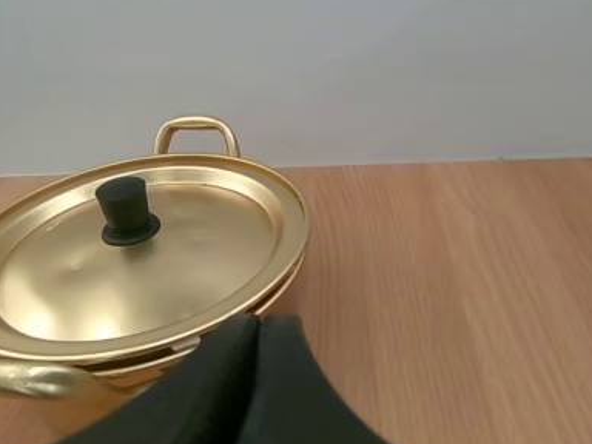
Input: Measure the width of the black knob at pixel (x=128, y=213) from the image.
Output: Around 2.0 cm, I'd say.
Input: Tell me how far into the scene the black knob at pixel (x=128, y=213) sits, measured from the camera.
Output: Maybe 27.2 cm.
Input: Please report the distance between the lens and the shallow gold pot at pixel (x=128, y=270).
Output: Somewhere near 26.0 cm.
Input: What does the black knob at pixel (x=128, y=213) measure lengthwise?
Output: About 3.2 cm.
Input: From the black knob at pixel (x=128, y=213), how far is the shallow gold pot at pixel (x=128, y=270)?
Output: Around 2.7 cm, point to point.
